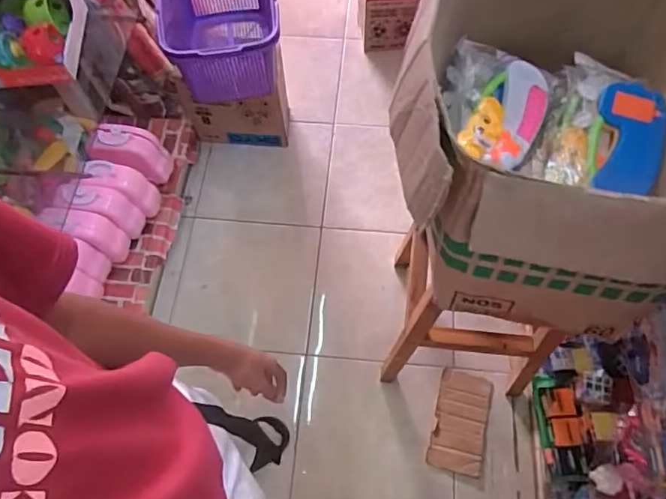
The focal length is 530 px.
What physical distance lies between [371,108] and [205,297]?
82.5 cm

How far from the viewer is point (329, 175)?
5.384 feet

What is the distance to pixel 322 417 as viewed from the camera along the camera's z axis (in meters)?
1.365

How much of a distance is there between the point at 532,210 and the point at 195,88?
3.589ft

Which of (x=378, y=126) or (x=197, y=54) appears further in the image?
(x=378, y=126)

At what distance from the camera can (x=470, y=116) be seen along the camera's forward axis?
764 millimetres

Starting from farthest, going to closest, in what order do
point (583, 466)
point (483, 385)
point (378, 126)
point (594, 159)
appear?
1. point (378, 126)
2. point (483, 385)
3. point (583, 466)
4. point (594, 159)

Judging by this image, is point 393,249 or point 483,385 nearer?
point 483,385

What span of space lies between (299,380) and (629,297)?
940 mm

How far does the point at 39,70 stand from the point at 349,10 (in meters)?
1.015

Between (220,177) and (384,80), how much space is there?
646 mm

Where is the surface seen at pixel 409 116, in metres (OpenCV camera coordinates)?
(0.088, -0.154, 0.612)

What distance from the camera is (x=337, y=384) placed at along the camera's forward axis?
1.395 m

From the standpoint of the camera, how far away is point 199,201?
5.329ft

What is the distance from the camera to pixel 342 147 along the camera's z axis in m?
1.669

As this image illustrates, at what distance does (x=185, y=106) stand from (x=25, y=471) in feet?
4.997

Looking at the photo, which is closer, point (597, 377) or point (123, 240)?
point (597, 377)

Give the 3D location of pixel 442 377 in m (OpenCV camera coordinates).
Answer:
(0.287, 0.334, 1.381)

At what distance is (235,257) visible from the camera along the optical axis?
61.82 inches

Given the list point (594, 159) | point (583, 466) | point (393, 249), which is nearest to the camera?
point (594, 159)

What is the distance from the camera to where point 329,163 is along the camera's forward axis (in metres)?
1.654

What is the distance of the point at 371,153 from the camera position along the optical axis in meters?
1.669

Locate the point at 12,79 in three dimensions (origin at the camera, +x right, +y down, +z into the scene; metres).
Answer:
(-0.713, -0.379, 1.175)
